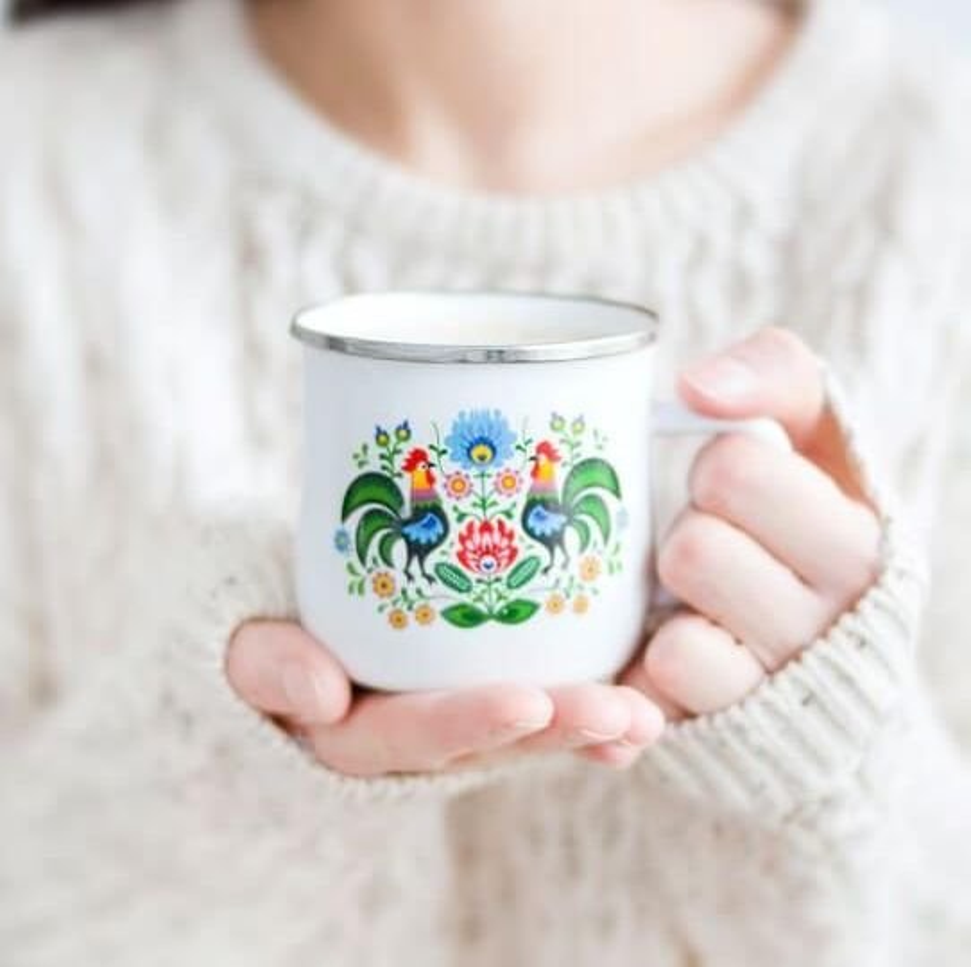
**Less than 8.5 inches from the camera: is that where the silver metal rim seen at (484, 351) is?**
no

**At what distance from the camera does the white enamel mug seen at (482, 486) appear? Answer in inches. Roughly is fine. Digits only.**
20

**How far away does the point at (395, 464) sit from the point where this was shot? Answer in inches. Roughly is fine. Digits only.**
20

**What depth would a depth sensor at the camera report for the point at (837, 733)? Answer in inches. Roughly is fine. Digits only.**
22

**Camera-to-point at (475, 672) range? Answer in inches. Roughly is fine. Digits only.**
20

